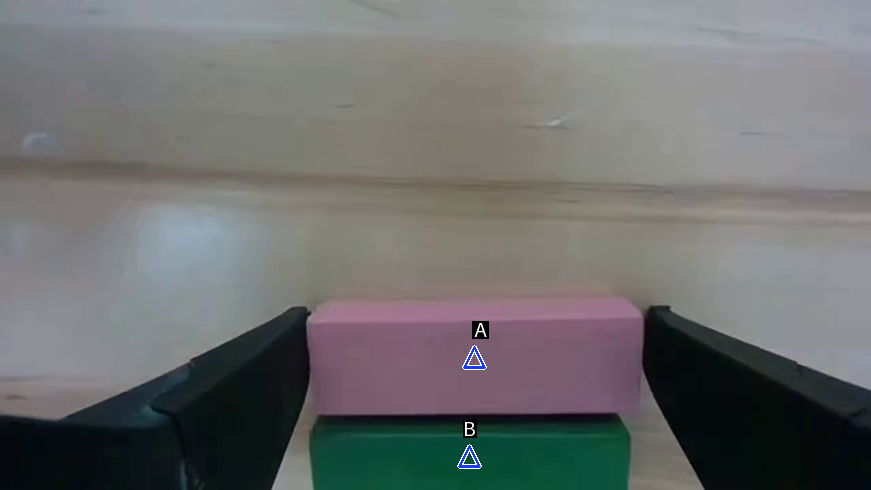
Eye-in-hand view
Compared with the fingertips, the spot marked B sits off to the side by 0.3cm to the left.
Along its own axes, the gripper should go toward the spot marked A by 0.2cm to the left and 0.1cm down.
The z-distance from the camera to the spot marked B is 10.1cm.
